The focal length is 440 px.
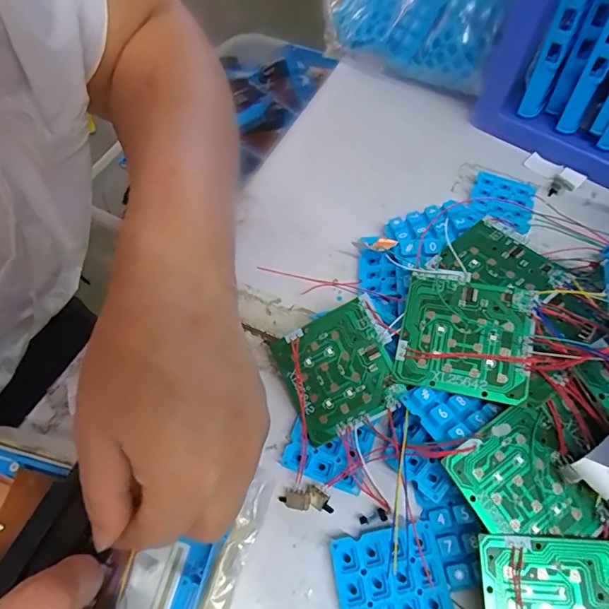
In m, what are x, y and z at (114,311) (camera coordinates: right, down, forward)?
(-0.072, 0.003, 0.166)

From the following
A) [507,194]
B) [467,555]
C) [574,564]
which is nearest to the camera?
[574,564]

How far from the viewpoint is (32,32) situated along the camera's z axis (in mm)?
215

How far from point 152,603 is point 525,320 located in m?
0.25

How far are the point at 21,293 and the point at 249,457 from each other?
0.740 ft

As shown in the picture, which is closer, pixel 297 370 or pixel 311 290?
pixel 297 370

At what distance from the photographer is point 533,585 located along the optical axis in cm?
20.7

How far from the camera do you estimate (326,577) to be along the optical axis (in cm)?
24.8

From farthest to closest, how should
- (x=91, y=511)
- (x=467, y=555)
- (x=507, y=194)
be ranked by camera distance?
(x=507, y=194) > (x=467, y=555) > (x=91, y=511)

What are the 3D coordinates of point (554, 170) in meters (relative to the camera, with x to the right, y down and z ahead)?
(0.230, -0.123, 0.399)

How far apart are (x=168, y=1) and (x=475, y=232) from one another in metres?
0.25

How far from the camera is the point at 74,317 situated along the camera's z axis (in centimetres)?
46.5

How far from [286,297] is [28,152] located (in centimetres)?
19.9

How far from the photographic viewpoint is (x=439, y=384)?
0.25 m

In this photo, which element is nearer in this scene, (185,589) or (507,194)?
(185,589)

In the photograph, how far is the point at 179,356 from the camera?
6.53 inches

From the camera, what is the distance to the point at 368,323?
10.89 inches

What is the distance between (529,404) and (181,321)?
188 mm

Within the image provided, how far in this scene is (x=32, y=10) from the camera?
21.1cm

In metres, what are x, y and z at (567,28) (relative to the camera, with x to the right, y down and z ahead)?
(0.209, -0.219, 0.346)

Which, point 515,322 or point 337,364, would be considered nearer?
point 515,322

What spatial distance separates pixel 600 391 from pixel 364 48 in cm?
40.4

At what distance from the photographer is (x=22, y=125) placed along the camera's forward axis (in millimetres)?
274
